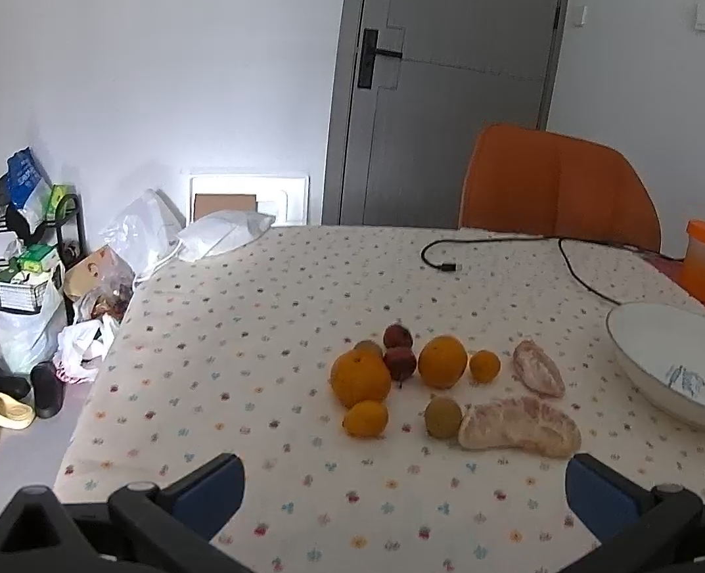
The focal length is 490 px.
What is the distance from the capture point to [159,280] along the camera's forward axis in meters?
0.50

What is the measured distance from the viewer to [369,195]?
1913 millimetres

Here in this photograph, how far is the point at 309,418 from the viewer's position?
32.2 centimetres

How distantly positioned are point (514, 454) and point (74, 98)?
1.95 m

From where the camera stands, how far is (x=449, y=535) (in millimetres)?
237

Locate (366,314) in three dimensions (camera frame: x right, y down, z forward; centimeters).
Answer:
(1.3, 2.6, 46.0)

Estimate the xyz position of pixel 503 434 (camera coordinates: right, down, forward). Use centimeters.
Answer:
(9.9, 9.7, 30.2)

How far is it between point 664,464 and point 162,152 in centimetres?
185.5

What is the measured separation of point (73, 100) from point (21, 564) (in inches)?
78.70

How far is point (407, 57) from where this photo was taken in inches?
67.07

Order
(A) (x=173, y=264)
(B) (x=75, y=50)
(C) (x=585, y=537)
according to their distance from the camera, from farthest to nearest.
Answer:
(B) (x=75, y=50)
(A) (x=173, y=264)
(C) (x=585, y=537)

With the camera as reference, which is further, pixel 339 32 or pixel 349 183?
pixel 349 183

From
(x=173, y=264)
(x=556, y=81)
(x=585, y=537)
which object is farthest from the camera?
(x=556, y=81)

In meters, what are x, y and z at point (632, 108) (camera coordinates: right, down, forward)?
(0.882, -0.608, 1.327)

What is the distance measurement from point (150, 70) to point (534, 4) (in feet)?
4.91

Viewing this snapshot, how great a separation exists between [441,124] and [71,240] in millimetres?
1546

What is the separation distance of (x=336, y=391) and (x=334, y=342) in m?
0.09

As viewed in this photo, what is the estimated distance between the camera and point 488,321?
46.4cm

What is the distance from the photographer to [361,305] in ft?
1.57

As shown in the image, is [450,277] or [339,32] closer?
[450,277]

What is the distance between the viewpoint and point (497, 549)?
0.23 meters

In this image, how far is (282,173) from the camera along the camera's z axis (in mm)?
1850
